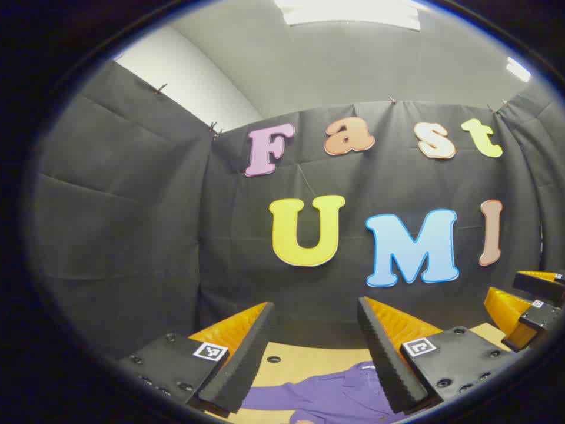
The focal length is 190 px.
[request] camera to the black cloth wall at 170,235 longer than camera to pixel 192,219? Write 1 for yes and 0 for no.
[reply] 0
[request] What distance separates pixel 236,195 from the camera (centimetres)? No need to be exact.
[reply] Estimated at 111 centimetres.
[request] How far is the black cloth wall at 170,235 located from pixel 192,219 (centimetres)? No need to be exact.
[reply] About 22 centimetres apart.
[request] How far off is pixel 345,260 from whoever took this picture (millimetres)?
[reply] Around 754 millimetres.
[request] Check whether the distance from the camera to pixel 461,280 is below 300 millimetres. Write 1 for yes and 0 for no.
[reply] 0
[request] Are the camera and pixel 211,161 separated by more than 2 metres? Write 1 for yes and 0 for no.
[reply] 0
